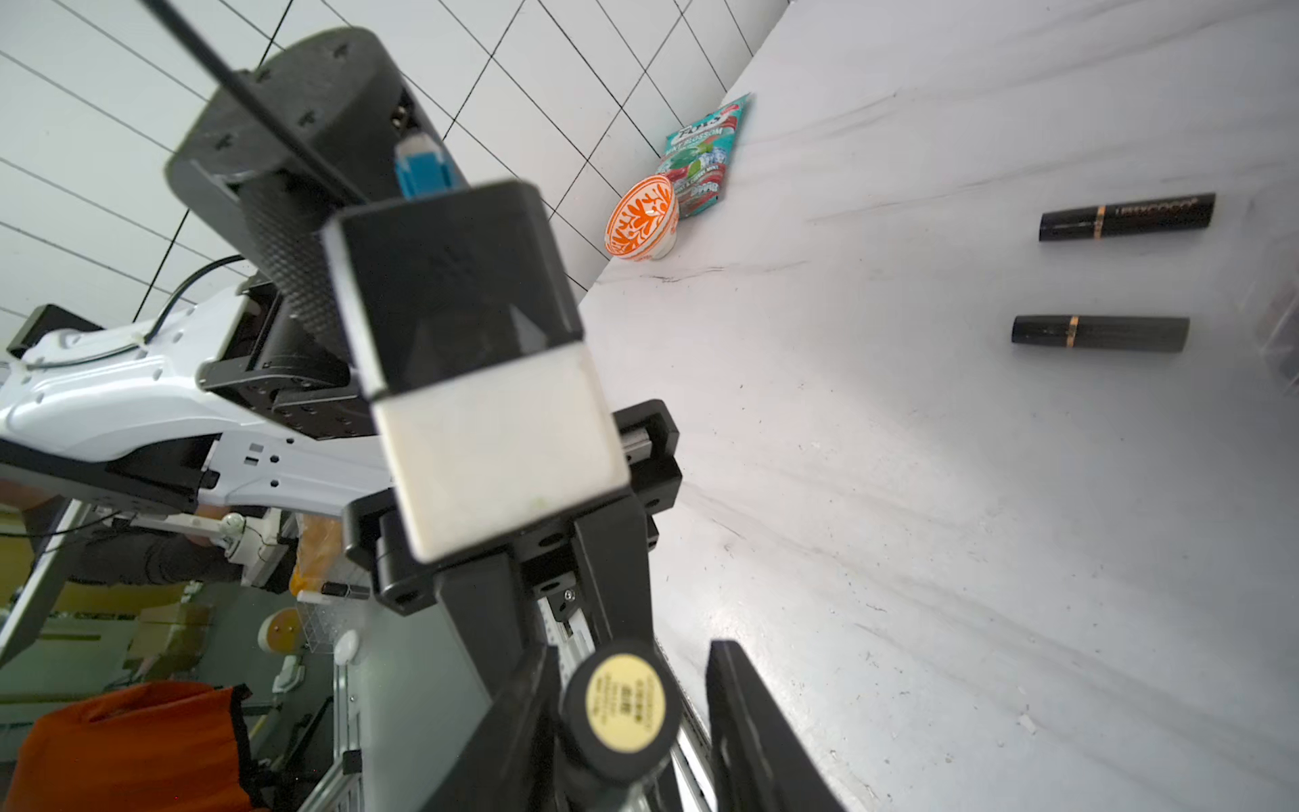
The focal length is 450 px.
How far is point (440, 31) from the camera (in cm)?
51.8
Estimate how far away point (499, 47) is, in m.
0.550
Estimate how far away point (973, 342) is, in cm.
34.7
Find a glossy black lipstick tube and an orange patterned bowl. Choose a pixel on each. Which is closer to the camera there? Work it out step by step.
Glossy black lipstick tube: at (1134, 212), depth ≈ 29.7 cm
Orange patterned bowl: at (638, 232), depth ≈ 61.5 cm
Depths: 29.7 < 61.5
Answer: glossy black lipstick tube
